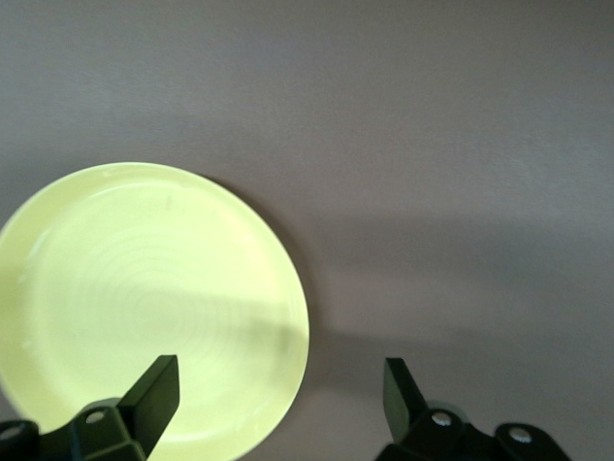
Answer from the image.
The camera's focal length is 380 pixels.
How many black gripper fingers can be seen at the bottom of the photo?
Two
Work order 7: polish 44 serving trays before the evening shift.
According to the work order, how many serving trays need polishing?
44 serving trays
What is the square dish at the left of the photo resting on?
The dish is round, not square, and it rests on a plain grey surface.
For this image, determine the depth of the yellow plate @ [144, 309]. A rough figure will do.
approximately 22 cm
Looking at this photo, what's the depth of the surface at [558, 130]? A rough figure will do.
approximately 20 cm
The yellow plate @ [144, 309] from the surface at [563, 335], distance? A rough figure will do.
approximately 25 cm
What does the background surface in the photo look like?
It is a plain, smooth grey surface with soft shadows across it.
